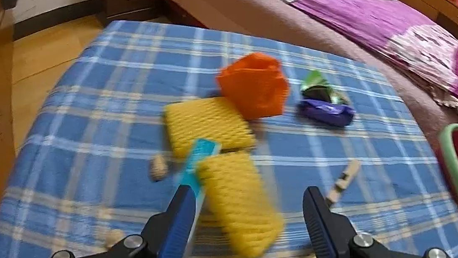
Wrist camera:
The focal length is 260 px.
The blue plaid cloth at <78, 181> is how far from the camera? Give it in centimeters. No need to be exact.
about 20 cm

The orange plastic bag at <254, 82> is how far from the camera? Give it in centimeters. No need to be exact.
about 27 cm

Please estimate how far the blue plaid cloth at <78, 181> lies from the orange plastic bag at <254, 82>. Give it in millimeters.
about 202 mm

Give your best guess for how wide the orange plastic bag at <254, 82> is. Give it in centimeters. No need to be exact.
about 7 cm

